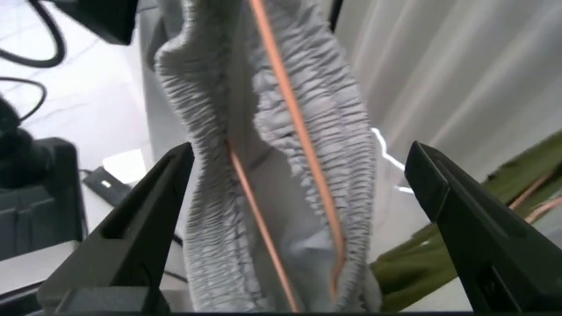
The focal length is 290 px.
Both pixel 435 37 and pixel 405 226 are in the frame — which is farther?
pixel 405 226

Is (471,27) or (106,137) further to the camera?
(106,137)

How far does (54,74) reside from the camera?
1.469m

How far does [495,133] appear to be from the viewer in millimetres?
942

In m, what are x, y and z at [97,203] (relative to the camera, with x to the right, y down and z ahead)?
(-0.743, 0.187, 1.129)

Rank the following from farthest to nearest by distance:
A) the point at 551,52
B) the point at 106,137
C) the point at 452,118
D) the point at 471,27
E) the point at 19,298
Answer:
1. the point at 106,137
2. the point at 452,118
3. the point at 471,27
4. the point at 551,52
5. the point at 19,298

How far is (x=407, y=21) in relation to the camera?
43.31 inches

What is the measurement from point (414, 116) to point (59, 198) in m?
1.274

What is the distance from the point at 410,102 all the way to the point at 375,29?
1.210 feet

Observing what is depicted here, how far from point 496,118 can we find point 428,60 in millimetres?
335

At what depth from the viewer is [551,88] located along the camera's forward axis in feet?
2.484

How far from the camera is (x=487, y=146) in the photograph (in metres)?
0.982

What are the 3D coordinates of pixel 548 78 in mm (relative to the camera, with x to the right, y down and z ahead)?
(729, -213, 757)

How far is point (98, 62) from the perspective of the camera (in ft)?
5.118

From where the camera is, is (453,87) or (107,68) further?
(107,68)

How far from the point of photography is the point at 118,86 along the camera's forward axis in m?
1.486

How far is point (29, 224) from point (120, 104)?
1144 millimetres

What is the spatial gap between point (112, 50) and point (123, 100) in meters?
0.426

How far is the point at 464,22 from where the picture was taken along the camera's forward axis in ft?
2.974

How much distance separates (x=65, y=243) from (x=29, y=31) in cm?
183.5

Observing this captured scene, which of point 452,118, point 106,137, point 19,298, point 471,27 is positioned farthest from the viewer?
point 106,137

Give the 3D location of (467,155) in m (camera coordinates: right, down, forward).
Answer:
(0.711, -0.005, 1.062)

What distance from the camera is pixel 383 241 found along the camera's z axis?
1208mm
